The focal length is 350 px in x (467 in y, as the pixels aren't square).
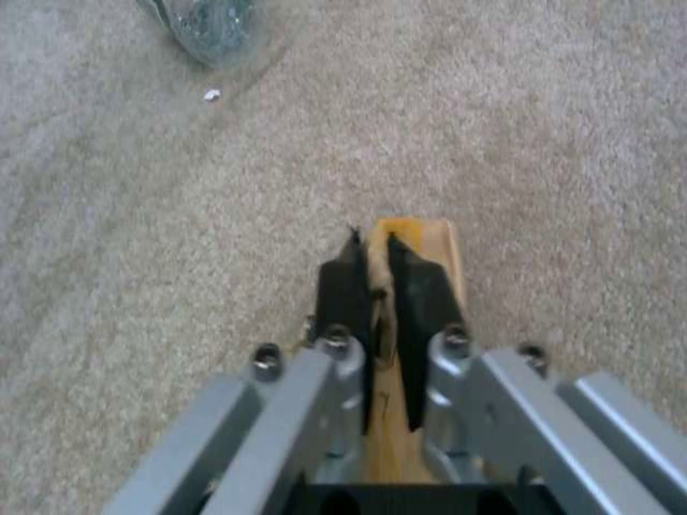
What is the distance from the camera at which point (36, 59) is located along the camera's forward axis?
25.4 centimetres

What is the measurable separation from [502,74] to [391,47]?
0.07 m

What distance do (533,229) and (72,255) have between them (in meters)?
0.25

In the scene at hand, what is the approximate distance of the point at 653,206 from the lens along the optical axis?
0.17 meters

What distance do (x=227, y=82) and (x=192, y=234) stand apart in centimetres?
8.7

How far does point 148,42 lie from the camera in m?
0.25

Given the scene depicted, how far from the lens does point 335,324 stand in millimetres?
94

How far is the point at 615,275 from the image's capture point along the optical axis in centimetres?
16.3

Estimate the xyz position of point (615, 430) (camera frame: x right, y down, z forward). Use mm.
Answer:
(52, 25, 67)

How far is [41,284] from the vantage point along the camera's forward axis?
18.7 centimetres

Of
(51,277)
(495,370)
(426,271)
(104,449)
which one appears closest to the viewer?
(495,370)

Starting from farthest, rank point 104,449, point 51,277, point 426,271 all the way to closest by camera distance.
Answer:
point 51,277, point 104,449, point 426,271

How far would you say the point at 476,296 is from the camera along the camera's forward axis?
0.16 m

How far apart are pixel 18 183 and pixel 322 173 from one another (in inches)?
7.44

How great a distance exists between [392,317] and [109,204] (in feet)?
0.59

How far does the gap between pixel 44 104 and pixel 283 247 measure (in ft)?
0.64

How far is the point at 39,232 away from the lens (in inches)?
7.85

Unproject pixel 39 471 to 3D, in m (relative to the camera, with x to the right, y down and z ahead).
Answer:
(-0.135, 0.070, 0.154)

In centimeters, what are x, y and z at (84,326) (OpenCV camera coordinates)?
(-13.3, 2.6, 17.6)

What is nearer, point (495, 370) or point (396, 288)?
point (495, 370)

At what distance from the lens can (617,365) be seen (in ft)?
0.49

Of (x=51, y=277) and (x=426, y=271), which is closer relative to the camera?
(x=426, y=271)

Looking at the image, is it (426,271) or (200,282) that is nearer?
(426,271)
